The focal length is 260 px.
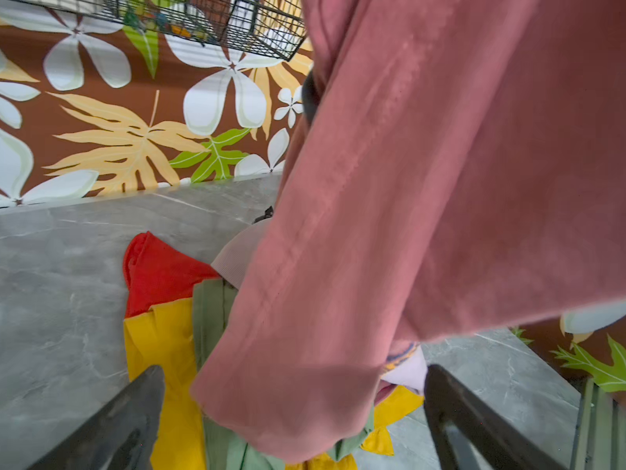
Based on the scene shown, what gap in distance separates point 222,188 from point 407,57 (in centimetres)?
55.4

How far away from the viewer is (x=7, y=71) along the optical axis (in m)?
0.303

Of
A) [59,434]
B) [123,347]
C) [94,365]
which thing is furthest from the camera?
[123,347]

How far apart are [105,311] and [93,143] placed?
0.891 ft

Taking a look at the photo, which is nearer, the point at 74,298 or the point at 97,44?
the point at 74,298

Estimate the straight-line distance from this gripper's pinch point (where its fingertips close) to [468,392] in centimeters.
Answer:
5.5

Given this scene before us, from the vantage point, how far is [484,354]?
49.7cm

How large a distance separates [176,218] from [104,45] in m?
0.255

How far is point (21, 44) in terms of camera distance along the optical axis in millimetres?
299

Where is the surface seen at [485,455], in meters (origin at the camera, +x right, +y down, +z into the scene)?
(0.043, 0.052, 0.070)

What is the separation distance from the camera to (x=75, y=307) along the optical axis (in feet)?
1.007

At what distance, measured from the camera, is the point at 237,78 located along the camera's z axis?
503 mm

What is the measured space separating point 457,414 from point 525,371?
568 millimetres

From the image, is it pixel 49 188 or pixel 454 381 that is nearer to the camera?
pixel 454 381

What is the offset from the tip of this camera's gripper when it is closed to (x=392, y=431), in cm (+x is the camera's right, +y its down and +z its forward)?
(10.7, 18.2, 24.9)

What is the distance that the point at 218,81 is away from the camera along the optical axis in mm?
483

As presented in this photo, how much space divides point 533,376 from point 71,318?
725 millimetres

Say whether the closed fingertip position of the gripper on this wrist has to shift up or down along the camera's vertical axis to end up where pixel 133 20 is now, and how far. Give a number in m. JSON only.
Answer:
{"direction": "up", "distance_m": 0.261}

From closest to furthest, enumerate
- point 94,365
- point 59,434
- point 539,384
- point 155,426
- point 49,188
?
1. point 155,426
2. point 59,434
3. point 94,365
4. point 49,188
5. point 539,384

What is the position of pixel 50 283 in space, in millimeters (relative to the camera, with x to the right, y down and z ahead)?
(-340, 59, 315)

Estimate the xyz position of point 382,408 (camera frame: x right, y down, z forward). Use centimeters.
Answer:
(8.3, 19.9, 33.3)

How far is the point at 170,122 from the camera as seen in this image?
0.471m

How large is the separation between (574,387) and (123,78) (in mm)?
919

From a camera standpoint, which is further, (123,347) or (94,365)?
(123,347)

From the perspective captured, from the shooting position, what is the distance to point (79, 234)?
376mm

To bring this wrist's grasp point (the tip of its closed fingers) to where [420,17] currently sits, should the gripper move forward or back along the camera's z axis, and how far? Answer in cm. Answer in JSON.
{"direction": "back", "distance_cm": 2.7}

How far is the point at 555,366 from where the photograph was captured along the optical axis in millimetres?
573
